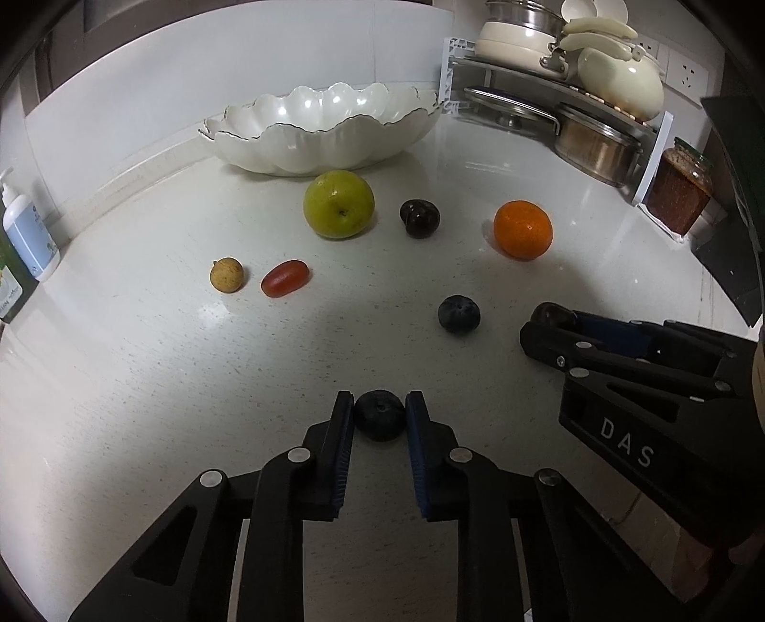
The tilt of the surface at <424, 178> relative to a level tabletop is 0°.
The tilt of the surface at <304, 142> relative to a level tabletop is 64°.
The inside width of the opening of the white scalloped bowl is 27.0 centimeters.
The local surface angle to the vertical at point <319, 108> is 41°.
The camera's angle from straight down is 39°.
